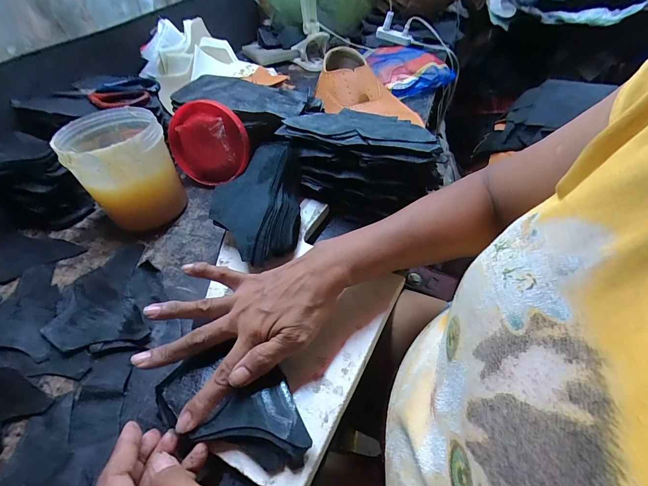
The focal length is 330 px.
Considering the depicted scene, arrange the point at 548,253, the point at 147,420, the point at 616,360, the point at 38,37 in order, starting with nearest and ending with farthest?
the point at 616,360 → the point at 548,253 → the point at 147,420 → the point at 38,37

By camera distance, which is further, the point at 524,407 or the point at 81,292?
the point at 81,292

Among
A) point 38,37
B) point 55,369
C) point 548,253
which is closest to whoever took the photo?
point 548,253

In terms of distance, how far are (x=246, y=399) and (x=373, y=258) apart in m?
0.158

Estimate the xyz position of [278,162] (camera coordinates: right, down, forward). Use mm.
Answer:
(-56, -100, 407)

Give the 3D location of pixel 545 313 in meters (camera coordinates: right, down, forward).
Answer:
(0.107, 0.034, 0.154)

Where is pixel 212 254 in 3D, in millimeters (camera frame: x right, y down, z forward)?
(-146, 16, 432)

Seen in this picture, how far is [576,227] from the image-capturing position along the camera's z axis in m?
0.160

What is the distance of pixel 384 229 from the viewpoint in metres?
0.323

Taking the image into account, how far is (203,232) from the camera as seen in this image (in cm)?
46.2

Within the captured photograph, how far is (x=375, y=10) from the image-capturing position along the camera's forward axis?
951mm

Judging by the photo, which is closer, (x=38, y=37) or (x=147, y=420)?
(x=147, y=420)

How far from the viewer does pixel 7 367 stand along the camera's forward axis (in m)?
0.333

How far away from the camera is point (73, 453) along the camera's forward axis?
0.275m

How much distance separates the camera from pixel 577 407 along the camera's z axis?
13.2cm

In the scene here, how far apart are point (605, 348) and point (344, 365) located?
0.640 ft

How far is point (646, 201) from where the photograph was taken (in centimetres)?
14.4

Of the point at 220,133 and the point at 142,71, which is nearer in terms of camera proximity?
the point at 220,133

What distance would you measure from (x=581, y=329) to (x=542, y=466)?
60 millimetres

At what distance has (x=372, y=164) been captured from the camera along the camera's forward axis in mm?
386

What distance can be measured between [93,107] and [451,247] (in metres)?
0.570

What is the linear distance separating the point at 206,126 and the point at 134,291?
9.84 inches

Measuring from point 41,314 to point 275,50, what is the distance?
84.3cm
